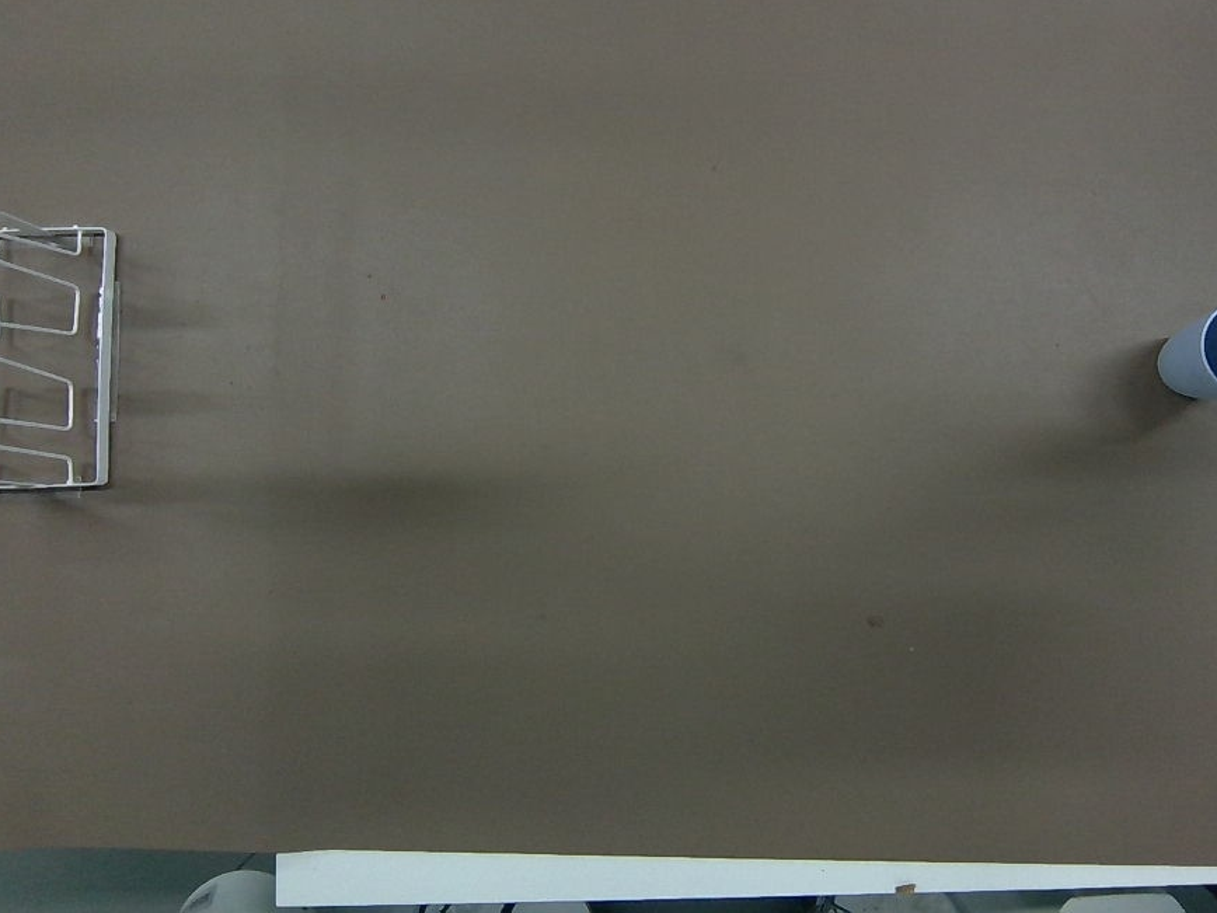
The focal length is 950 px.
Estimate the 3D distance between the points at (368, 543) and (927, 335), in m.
0.531
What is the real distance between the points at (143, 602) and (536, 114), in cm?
55.4
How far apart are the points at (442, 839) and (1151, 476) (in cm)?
69.4
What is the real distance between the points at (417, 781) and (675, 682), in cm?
23.6
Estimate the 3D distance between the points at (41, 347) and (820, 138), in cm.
72.4
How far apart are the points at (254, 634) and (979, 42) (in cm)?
83.6
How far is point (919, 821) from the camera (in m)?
0.817
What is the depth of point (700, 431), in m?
0.851
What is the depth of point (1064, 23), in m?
0.883
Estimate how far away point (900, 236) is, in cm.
87.2
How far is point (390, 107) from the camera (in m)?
0.877
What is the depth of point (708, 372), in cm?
85.3
